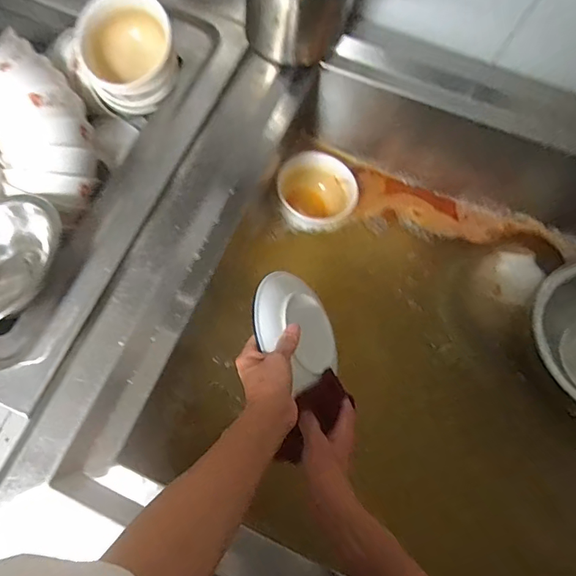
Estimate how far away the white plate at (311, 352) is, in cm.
52.7
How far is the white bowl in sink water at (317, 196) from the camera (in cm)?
76.0
